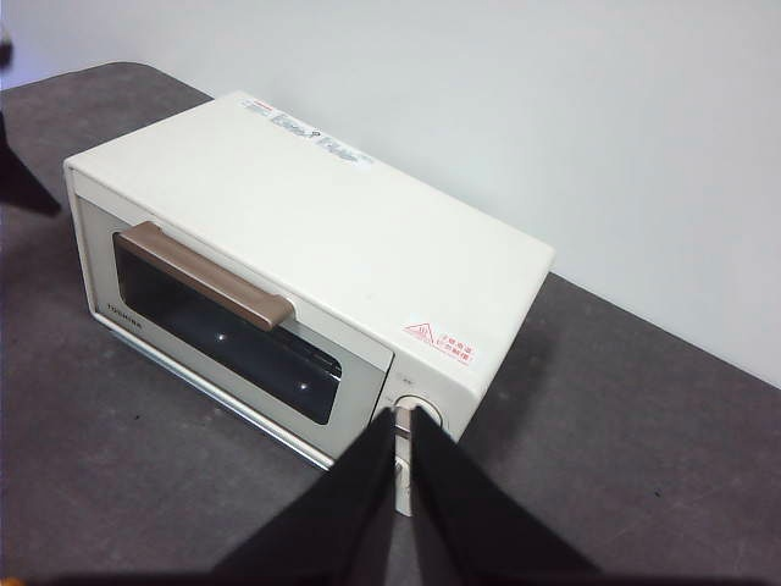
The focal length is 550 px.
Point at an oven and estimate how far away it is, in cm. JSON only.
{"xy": [342, 206], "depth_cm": 46.2}
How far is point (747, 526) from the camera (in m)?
0.586
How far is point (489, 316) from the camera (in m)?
0.409
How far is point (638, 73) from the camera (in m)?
0.636
